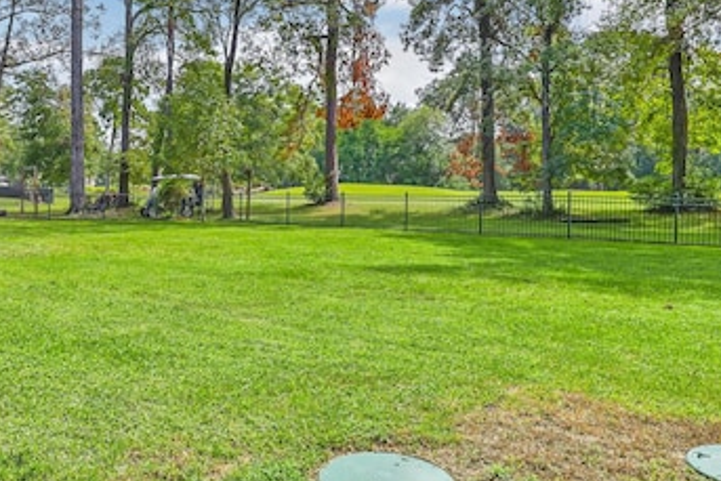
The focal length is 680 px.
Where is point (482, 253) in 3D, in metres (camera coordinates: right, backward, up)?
(2.08, -12.67, -0.18)

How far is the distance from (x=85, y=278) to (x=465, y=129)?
18.7 metres

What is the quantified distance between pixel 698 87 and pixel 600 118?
5.85m

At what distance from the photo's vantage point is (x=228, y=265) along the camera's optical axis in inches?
388

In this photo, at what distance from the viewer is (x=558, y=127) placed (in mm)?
21804

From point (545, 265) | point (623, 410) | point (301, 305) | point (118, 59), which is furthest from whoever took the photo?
point (118, 59)

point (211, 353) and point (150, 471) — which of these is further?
point (211, 353)

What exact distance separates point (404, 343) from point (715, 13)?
16.9m

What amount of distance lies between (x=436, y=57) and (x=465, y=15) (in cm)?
167

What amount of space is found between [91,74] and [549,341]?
25.6 meters

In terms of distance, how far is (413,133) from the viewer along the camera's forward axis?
206 feet

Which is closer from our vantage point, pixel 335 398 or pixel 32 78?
pixel 335 398

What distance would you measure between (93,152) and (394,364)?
27.8 m

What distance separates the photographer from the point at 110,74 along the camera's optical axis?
2592 cm

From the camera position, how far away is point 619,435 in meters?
4.02

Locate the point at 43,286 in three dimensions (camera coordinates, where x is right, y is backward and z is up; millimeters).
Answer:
(-3670, -7506, -551)

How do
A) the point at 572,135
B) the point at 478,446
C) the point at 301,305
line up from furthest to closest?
the point at 572,135 → the point at 301,305 → the point at 478,446

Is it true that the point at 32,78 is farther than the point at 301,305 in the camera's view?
Yes

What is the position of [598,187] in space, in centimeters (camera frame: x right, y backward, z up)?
(726, -2276, 175)

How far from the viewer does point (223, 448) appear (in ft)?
11.3

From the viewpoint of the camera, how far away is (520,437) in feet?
12.7

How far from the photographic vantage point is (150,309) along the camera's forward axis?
6.55m

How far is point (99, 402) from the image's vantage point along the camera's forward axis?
3946mm
